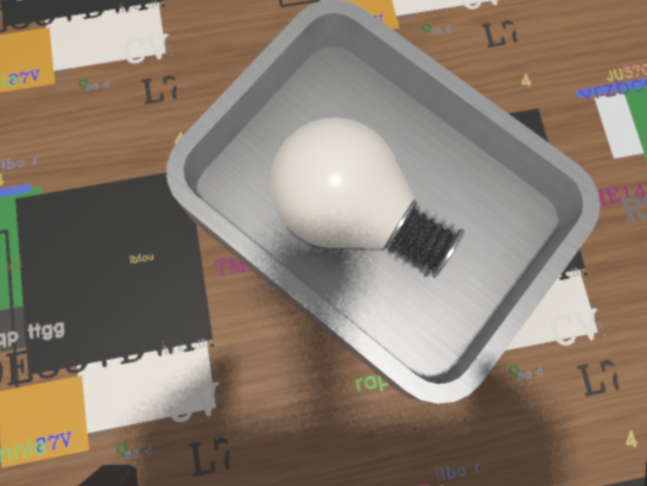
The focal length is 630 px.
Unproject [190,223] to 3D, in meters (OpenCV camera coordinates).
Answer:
(-0.065, -0.009, 0.307)

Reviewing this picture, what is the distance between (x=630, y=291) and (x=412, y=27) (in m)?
0.17

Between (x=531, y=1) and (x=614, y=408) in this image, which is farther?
(x=531, y=1)

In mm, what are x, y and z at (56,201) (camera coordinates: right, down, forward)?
(-131, -20, 309)

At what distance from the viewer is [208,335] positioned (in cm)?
29.5

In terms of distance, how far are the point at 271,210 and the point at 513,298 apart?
0.12m

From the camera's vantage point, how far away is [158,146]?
1.037 feet

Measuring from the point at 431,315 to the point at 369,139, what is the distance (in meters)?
0.09

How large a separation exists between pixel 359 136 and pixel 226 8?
0.13 metres

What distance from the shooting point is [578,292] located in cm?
30.1

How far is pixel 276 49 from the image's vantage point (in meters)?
0.29

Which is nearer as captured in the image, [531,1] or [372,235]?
[372,235]

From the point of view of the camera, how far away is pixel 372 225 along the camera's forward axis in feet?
0.85

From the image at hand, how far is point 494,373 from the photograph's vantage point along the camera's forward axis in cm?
29.3

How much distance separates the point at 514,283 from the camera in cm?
29.9

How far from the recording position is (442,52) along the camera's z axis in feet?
1.08
